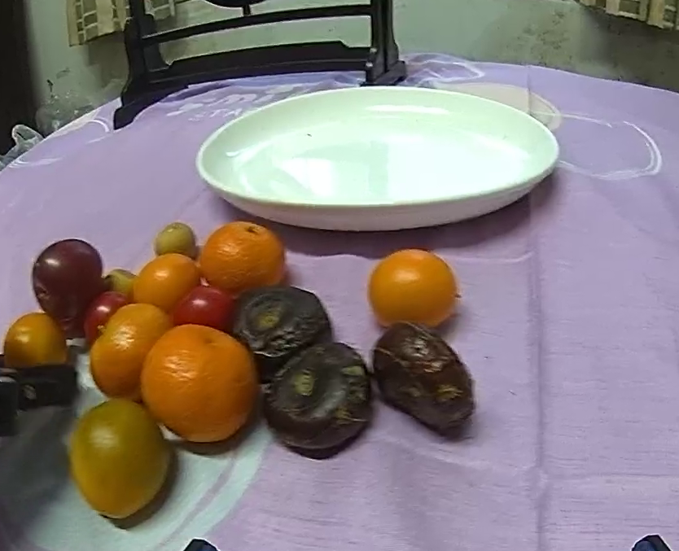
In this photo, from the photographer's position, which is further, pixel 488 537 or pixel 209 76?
pixel 209 76

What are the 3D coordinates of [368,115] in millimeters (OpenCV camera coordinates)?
(22, -150, 452)

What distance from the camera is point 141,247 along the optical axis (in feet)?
1.06

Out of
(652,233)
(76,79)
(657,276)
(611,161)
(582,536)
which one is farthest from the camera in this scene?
(76,79)

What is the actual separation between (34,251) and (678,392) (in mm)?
438

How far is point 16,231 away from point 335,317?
342 mm

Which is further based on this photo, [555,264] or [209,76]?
[209,76]

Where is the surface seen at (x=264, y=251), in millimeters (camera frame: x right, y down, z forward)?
(-37, -13, 249)

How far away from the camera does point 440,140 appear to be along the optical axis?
40.5 centimetres

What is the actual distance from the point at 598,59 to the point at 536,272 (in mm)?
1015

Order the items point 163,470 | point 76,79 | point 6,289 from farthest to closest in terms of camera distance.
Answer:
1. point 76,79
2. point 6,289
3. point 163,470

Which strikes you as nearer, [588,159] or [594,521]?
[594,521]

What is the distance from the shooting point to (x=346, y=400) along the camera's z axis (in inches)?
6.70

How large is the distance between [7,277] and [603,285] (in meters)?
0.41

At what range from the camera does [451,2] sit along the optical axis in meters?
1.04

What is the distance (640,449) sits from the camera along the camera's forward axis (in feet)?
0.51

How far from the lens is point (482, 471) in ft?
0.53

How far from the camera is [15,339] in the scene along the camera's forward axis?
0.21 metres

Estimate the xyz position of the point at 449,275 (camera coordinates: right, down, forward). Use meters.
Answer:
(0.047, -0.001, 0.215)

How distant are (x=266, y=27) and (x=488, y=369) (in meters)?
1.25

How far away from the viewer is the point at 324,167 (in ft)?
1.24

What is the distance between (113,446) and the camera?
0.15 m

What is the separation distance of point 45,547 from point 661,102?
0.69 m
